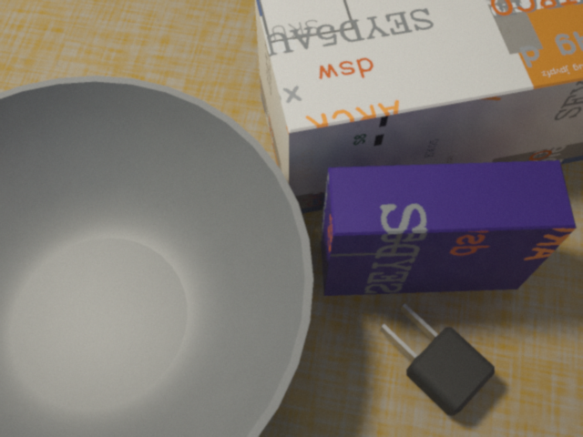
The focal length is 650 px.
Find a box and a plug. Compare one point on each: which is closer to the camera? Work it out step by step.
Box: at (441, 226), depth ≈ 22.8 cm
Plug: at (444, 366), depth ≈ 25.8 cm
Depths: 22.8 < 25.8
Closer: box
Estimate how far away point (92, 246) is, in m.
0.292
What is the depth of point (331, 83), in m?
0.247
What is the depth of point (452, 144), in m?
0.273
